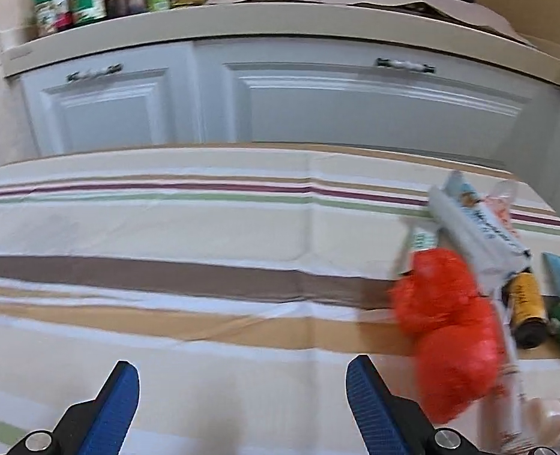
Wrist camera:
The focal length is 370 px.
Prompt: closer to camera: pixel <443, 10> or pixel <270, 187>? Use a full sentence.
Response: In this photo, of pixel <443, 10> and pixel <270, 187>, the one closer to the camera is pixel <270, 187>.

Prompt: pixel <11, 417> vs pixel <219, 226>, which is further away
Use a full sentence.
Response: When pixel <11, 417> and pixel <219, 226> are compared by camera distance, the farther is pixel <219, 226>.

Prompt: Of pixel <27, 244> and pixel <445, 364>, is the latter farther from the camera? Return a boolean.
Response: false

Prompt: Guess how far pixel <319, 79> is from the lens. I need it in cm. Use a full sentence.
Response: The estimated depth of pixel <319, 79> from the camera is 66.3 cm.

